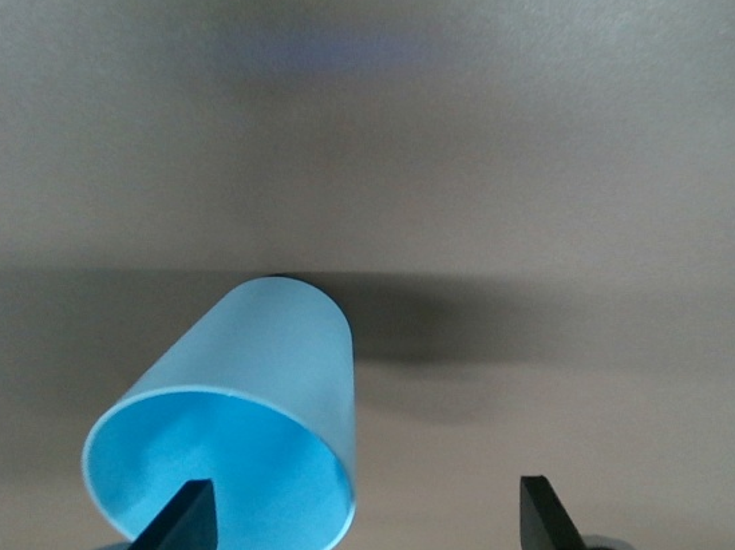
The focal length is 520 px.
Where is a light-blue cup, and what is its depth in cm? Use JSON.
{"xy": [249, 434], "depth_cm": 20.8}
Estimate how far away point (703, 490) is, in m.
0.260
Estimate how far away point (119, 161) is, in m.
0.188
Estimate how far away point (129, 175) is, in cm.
19.1
